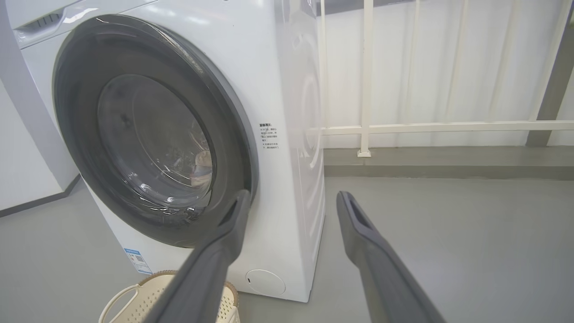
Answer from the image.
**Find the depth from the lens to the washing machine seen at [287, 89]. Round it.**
around 34 centimeters

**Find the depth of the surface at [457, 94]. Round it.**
around 97 centimeters

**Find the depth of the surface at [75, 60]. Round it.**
around 37 centimeters

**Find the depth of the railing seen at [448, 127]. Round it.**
around 98 centimeters

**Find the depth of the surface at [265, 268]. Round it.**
around 50 centimeters

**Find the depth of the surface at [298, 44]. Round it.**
around 40 centimeters

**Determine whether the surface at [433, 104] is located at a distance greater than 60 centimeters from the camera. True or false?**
true

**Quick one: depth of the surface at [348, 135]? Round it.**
around 117 centimeters

